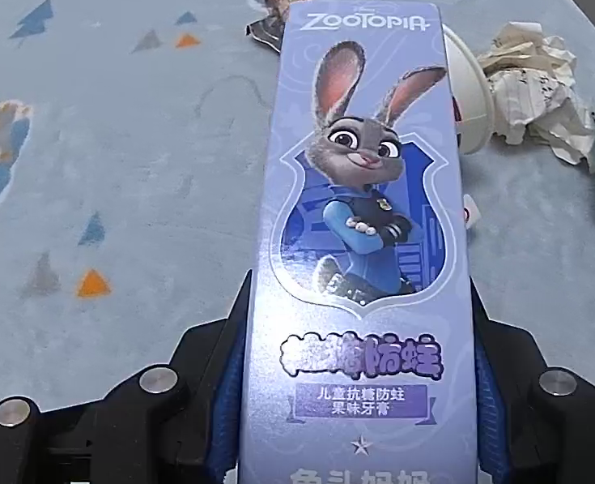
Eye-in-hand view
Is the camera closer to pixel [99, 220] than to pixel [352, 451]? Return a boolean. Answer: false
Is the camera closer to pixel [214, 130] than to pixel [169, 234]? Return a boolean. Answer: false
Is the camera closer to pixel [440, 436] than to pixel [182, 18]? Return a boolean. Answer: true
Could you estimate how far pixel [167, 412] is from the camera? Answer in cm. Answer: 7.9 centimeters
